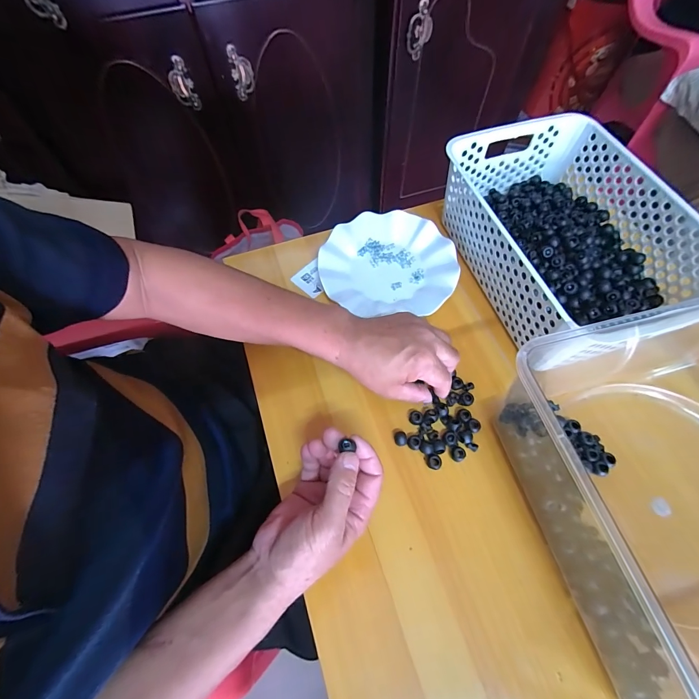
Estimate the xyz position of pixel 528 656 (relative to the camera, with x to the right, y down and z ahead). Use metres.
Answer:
(0.154, 0.264, 0.293)

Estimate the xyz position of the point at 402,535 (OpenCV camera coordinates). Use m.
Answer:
(0.053, 0.186, 0.340)

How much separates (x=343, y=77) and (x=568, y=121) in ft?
1.582

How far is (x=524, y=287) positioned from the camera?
14.07 inches

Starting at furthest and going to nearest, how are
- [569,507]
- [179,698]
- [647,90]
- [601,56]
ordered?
[601,56]
[647,90]
[569,507]
[179,698]

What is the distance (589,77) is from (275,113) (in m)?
1.165

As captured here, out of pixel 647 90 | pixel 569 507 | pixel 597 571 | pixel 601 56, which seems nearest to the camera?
pixel 597 571

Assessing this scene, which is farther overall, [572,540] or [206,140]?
[206,140]

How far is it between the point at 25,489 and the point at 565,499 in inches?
16.38

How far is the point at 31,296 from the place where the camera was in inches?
9.45

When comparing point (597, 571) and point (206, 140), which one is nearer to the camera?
point (597, 571)

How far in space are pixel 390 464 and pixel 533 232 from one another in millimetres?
340

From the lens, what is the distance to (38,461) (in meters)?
0.205

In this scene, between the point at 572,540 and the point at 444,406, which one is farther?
the point at 444,406

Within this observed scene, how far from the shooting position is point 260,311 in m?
0.333

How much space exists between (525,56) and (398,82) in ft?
1.045

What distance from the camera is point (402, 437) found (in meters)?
0.363

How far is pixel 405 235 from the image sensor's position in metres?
0.490

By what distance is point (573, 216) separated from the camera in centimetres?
44.5

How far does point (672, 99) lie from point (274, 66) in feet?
2.724

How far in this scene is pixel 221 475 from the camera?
0.415 meters

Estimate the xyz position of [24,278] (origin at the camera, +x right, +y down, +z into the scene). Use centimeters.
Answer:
(-22.0, -4.8, 23.0)

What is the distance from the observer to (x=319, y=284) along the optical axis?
47.3 cm
